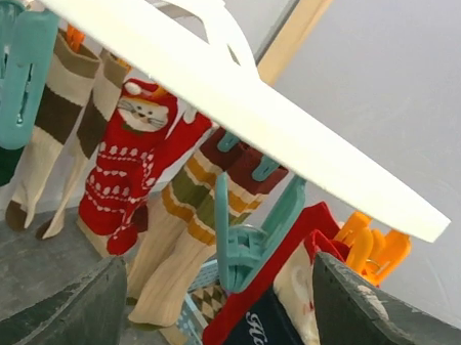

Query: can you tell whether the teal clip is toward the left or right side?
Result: left
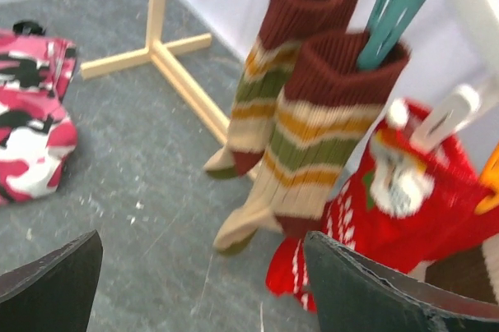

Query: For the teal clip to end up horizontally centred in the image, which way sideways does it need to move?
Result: left
